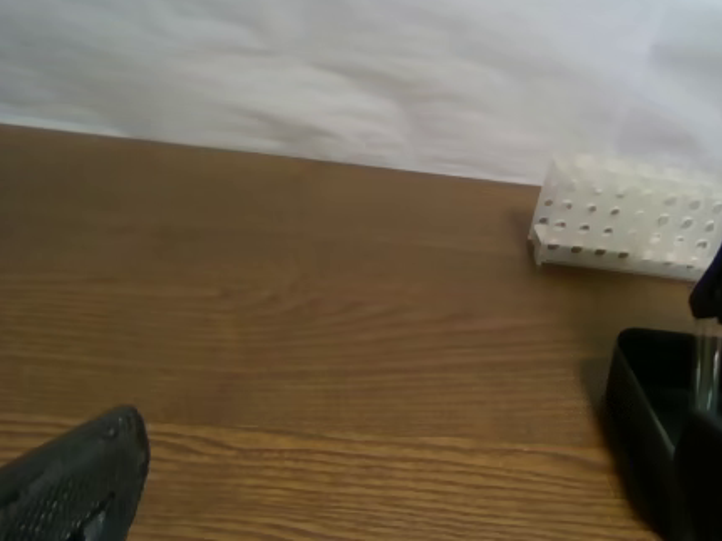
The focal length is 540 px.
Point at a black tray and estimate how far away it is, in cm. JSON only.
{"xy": [640, 412], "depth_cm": 30.6}
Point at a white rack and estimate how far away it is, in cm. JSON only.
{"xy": [630, 225], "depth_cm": 47.8}
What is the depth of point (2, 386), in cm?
30.2
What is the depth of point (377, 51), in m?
0.57
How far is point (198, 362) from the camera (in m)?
0.34
